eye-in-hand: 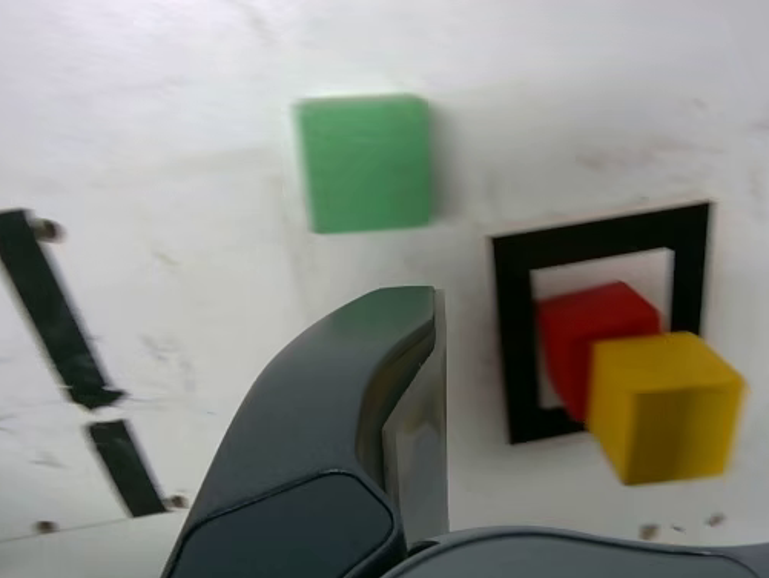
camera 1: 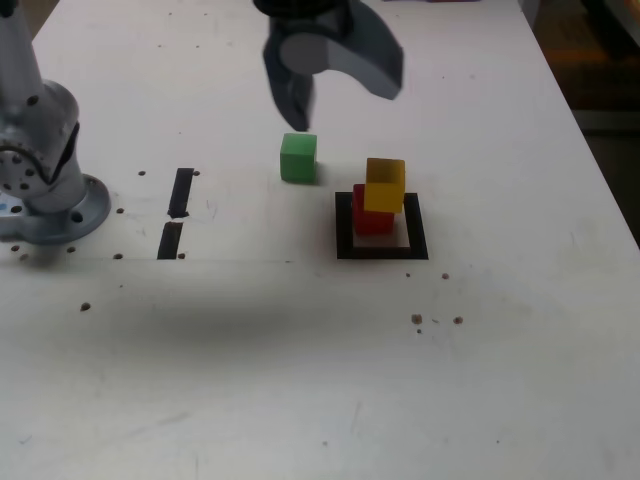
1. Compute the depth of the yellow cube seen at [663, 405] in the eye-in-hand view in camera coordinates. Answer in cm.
19.8
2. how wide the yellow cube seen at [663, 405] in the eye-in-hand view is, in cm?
5.4
